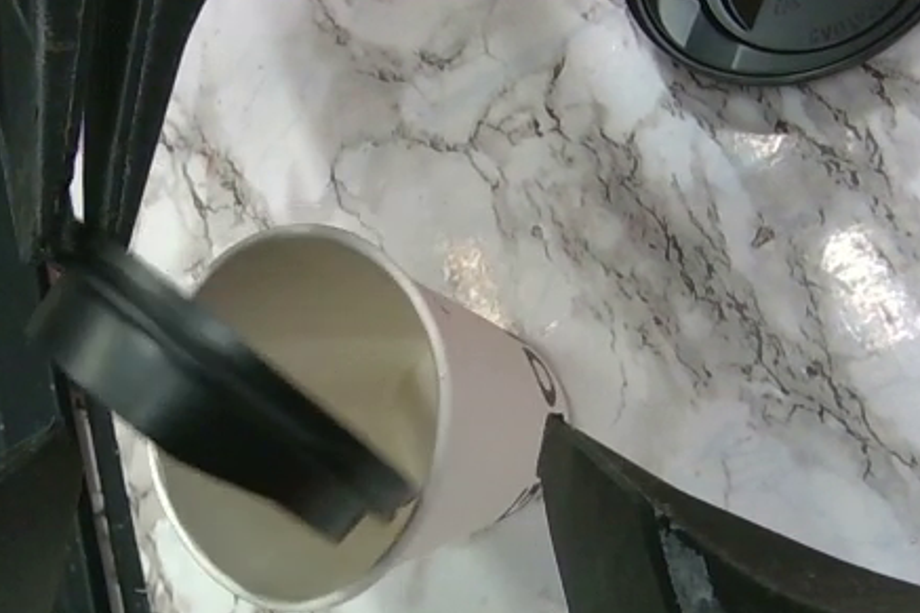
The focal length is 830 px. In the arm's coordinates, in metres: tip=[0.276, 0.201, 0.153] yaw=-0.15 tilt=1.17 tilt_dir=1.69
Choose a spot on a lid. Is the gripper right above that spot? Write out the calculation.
Lid: at (150, 354)
Where the gripper would land: (306, 452)
Error right in the picture ≈ -0.007 m
Error up in the picture ≈ 0.013 m
Picture right, in the arm's axes = (cos(yaw), sin(yaw)) = (cos(-0.15), sin(-0.15)) = (0.989, -0.149)
Picture up, in the arm's axes = (-sin(yaw), cos(yaw)) = (0.149, 0.989)
Move = error right × picture right + error up × picture up = -0.007 × (0.989, -0.149) + 0.013 × (0.149, 0.989) = (-0.005, 0.014) m
New position = tip + move = (0.276, 0.201) + (-0.005, 0.014) = (0.271, 0.215) m
Distance to move = √((-0.005)² + 0.014²) = 0.015 m
Lined up (within 0.02 m)? 0.015 < 0.02, so yes
